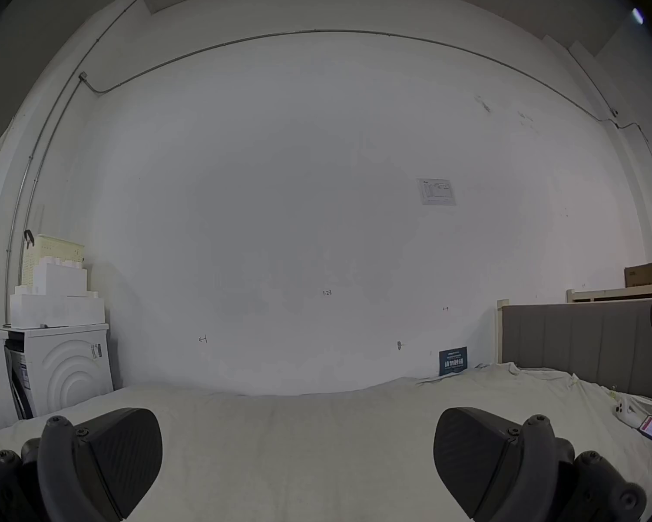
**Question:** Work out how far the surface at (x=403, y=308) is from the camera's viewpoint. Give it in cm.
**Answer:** ~116.8 cm

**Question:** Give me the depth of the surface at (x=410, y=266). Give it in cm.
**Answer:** ~120.9 cm

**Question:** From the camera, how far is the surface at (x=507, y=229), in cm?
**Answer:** ~128.4 cm

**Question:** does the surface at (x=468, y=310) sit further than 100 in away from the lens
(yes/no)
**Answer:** no

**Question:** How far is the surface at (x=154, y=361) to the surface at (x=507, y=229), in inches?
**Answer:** ~87.5 in

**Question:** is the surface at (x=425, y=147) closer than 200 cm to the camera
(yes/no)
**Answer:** yes

